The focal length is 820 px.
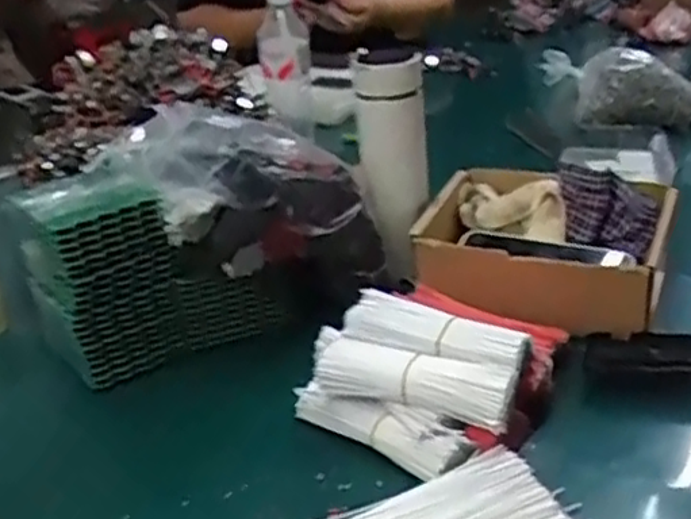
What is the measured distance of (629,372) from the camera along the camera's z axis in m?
0.662

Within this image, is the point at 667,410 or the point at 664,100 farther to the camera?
the point at 664,100

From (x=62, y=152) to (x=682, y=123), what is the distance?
0.906 meters

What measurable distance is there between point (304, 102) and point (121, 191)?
0.650 meters

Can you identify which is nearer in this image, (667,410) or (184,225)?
(667,410)

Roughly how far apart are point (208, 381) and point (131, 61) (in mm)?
388

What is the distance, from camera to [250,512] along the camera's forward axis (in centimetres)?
57.8

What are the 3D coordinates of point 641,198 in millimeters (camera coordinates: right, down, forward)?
(284, -59, 778)

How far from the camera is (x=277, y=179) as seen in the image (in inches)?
28.38

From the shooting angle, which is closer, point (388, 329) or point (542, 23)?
point (388, 329)

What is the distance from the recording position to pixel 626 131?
117.2cm

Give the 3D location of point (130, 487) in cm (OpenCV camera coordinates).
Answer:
(-16.1, 17.1, 61.9)

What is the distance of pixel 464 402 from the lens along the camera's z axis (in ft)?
1.893

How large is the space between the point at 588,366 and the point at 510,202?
0.228 metres

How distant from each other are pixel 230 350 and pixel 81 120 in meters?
0.309

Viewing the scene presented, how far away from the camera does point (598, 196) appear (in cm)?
78.9

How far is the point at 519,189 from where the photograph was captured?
84.1 centimetres

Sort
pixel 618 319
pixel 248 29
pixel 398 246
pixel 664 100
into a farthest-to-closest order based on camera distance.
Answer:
pixel 248 29 > pixel 664 100 > pixel 398 246 > pixel 618 319

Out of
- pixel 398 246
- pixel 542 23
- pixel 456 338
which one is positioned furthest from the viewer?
pixel 542 23

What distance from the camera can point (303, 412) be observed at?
0.658 meters

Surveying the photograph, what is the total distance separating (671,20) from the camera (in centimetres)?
199.3

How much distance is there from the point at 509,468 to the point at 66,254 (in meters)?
0.390

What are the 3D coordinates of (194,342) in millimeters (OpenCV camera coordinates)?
(-141, 77, 766)
